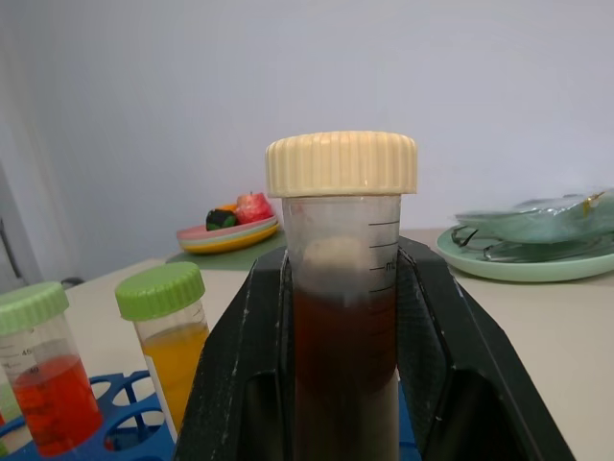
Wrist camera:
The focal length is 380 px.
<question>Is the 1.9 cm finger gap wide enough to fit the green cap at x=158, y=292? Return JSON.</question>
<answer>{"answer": false}</answer>
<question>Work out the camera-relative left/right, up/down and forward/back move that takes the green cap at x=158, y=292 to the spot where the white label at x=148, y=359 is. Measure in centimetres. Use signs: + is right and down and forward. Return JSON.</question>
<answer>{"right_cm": -0.9, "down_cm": 2.8, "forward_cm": 1.2}</answer>
